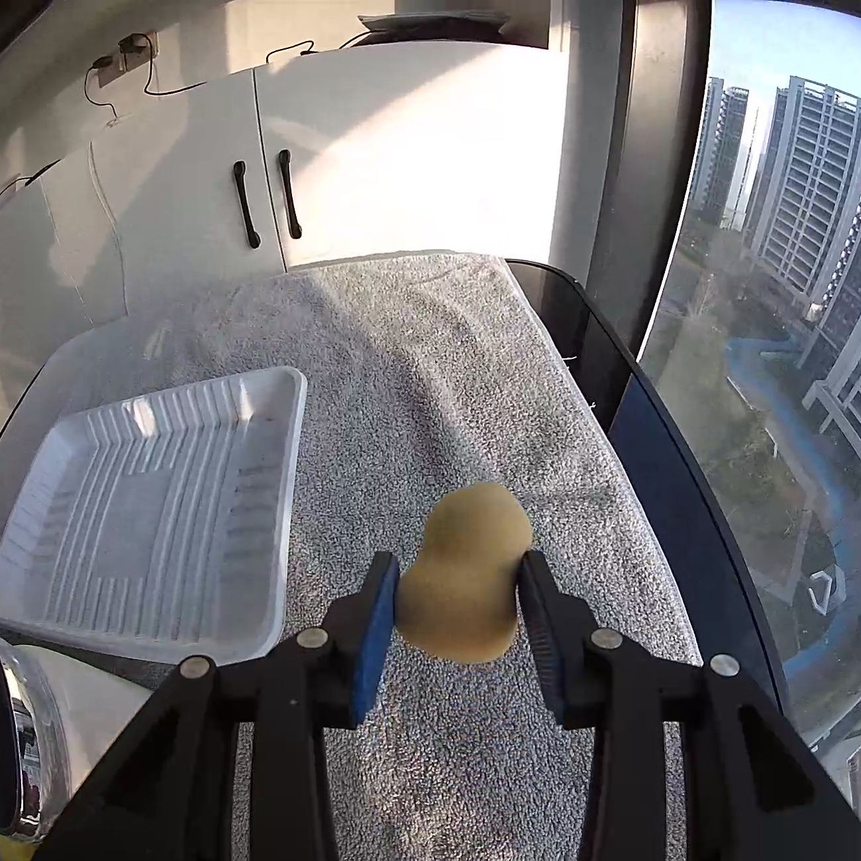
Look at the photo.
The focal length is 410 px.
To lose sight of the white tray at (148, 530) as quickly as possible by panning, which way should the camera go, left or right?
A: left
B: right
B
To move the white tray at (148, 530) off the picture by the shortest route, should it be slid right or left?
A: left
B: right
A
